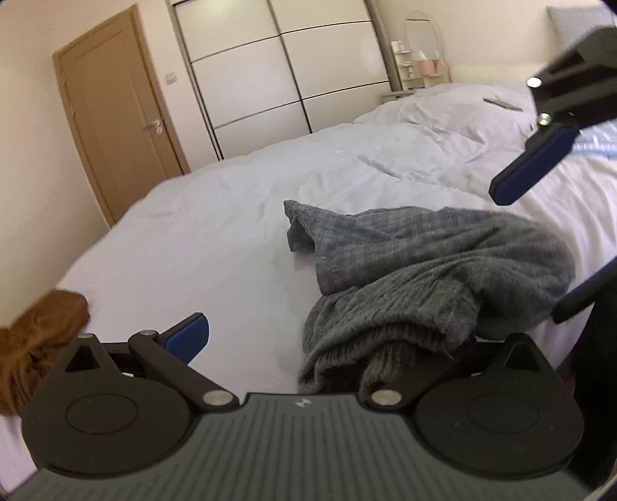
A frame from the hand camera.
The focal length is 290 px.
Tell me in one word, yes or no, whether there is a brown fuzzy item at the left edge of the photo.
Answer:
Yes
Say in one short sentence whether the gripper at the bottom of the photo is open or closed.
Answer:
The gripper is open.
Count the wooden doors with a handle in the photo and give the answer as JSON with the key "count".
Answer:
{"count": 1}
How far off is the white bed at pixel (231,231) from point (157,314)? No need to be exact. Write numbers in words.
Answer:
Twenty-four centimetres.
